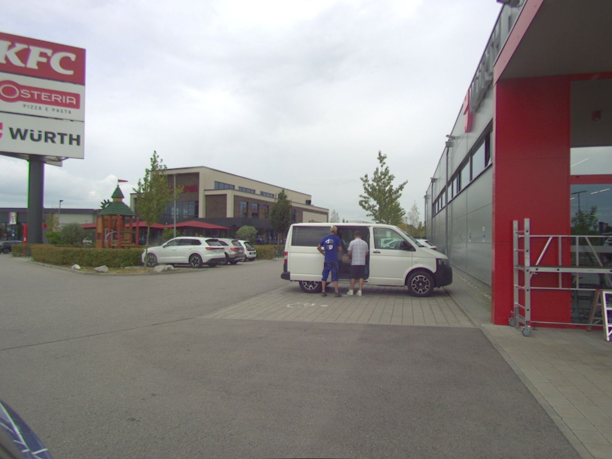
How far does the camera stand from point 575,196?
20.0ft

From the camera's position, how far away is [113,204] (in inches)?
1016

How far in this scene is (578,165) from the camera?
19.1ft

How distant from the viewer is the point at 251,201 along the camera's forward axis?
44.7 metres

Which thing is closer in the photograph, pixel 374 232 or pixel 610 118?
pixel 610 118

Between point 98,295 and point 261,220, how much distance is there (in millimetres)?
36168

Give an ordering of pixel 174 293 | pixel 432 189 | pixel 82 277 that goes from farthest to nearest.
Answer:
pixel 432 189
pixel 82 277
pixel 174 293

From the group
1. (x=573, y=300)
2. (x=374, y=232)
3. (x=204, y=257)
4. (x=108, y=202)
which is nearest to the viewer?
(x=573, y=300)

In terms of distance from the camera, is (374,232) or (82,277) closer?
(374,232)

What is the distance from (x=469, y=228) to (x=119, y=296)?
11262 millimetres

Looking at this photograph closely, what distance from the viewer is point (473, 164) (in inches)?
534

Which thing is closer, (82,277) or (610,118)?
(610,118)

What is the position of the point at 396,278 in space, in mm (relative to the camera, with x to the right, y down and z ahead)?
(2408, 1271, 10110)

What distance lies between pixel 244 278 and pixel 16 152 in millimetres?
31739

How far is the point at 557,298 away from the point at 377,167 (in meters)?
13.8

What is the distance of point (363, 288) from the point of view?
10.4 metres

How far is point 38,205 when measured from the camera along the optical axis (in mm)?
36550

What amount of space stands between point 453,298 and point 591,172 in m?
4.69

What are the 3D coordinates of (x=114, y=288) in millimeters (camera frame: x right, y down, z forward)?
(-6094, 1835, 12213)

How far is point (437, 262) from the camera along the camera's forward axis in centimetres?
992

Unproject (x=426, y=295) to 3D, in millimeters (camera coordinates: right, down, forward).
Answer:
(3146, 1683, 9917)

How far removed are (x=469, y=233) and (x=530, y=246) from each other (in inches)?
320

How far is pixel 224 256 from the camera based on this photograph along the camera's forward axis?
71.6 feet
